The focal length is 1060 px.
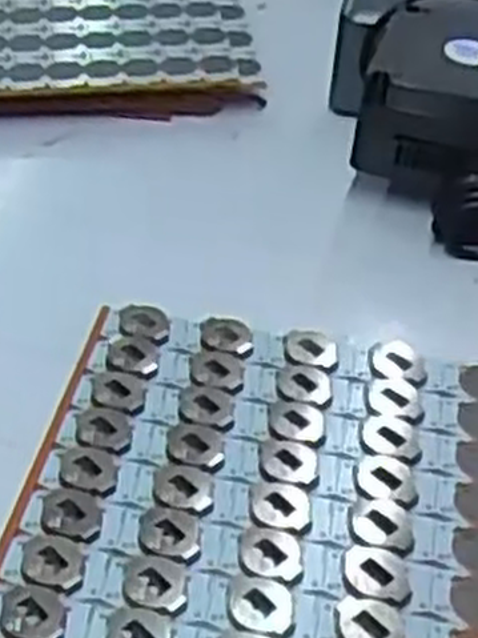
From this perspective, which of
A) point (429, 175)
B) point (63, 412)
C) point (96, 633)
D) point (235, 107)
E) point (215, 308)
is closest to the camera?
point (96, 633)

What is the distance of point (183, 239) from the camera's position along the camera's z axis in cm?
42.3

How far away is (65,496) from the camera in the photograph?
12.52 inches

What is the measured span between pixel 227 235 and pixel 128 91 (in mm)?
115

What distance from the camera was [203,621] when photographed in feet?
0.95

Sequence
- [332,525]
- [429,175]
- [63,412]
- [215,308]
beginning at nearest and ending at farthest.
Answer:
[332,525]
[63,412]
[215,308]
[429,175]

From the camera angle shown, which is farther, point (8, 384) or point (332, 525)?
point (8, 384)

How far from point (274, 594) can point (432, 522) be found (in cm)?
5.6

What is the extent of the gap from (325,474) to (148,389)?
6.7 cm

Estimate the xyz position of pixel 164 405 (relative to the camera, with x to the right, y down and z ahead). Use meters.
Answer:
(-0.025, 0.029, 0.354)

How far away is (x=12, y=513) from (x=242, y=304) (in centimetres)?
12.3

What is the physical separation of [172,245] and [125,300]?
0.124ft

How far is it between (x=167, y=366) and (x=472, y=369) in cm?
10.5

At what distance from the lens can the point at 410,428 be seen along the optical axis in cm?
35.1

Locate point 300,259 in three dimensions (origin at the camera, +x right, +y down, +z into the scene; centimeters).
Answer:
(2.4, -2.3, 42.3)

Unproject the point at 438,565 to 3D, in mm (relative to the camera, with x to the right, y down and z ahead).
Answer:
(57, 71, 312)

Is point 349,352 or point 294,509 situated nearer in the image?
point 294,509

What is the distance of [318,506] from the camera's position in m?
0.32

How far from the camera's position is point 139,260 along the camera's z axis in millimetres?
409

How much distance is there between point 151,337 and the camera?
37.7 cm

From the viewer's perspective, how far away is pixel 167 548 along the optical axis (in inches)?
12.07

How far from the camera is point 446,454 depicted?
1.132 ft

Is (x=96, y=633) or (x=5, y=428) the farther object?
(x=5, y=428)
